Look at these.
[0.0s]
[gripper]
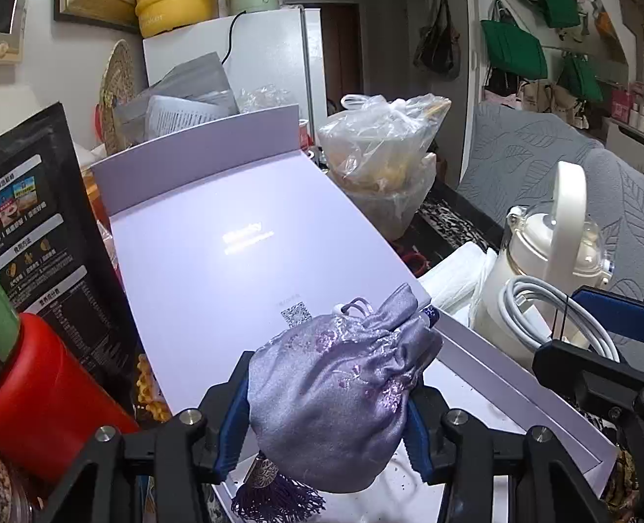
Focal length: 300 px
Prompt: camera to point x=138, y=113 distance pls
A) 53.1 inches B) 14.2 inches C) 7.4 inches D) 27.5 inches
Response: B

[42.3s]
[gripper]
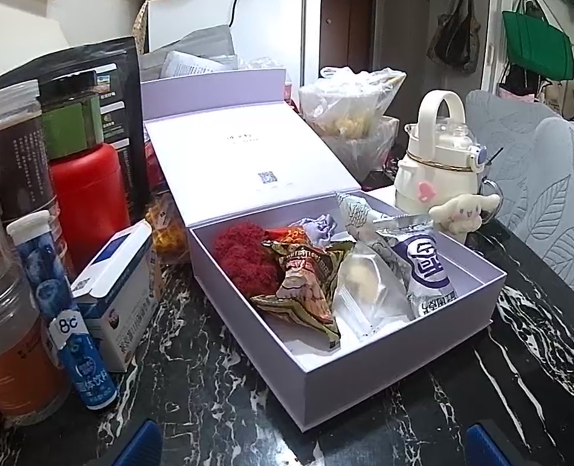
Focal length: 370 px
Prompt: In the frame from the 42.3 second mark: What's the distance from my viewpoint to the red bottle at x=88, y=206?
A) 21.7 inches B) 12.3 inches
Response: B

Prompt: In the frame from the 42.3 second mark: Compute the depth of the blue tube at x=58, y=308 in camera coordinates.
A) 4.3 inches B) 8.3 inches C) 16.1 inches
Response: B

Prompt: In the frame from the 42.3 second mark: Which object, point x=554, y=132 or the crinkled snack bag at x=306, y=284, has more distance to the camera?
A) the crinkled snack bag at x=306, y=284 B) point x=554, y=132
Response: B

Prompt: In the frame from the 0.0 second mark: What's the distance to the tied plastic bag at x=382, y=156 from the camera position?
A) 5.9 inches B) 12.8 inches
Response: B

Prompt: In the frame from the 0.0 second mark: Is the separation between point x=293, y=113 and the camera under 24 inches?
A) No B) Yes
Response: B

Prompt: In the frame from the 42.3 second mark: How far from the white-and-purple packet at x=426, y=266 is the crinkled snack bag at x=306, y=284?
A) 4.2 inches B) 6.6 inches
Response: A

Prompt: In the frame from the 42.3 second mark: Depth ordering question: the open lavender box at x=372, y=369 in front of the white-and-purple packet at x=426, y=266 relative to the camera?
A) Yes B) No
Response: A

